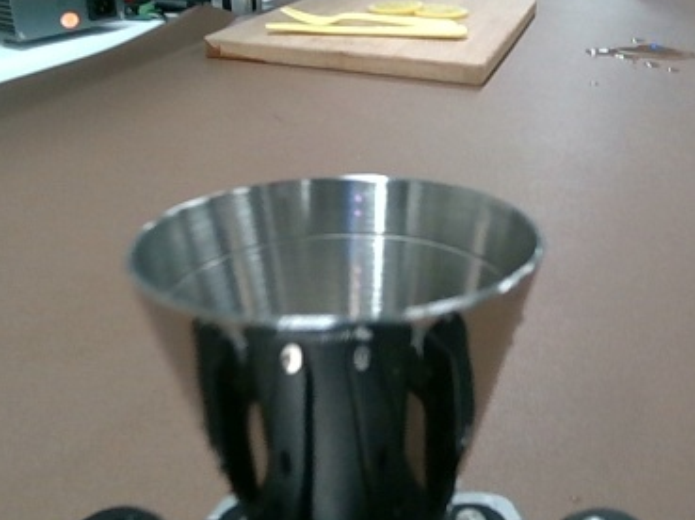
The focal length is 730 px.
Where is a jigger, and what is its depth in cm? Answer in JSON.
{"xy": [283, 321], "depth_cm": 7.7}
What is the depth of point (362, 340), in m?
0.079
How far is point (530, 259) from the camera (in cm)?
9.6
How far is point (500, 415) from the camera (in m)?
0.231
